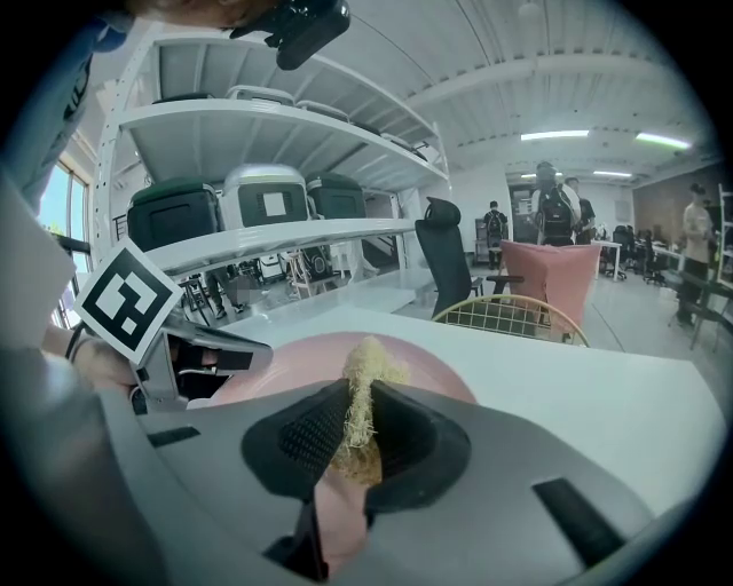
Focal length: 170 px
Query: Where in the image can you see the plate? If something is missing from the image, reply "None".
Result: x=286, y=372
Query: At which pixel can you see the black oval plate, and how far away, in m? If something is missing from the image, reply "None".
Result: None
